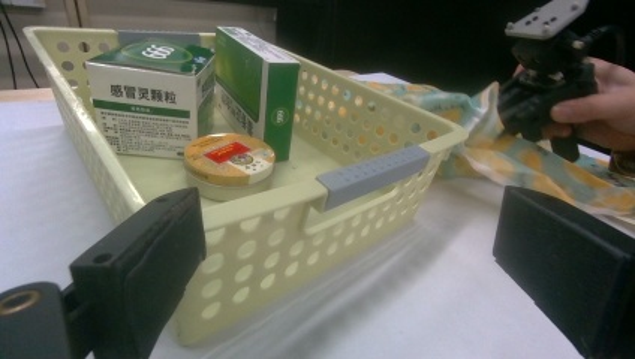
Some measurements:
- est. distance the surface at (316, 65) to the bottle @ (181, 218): no bottle visible
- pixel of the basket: (300, 225)
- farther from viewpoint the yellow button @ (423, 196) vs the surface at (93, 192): no yellow button in this image
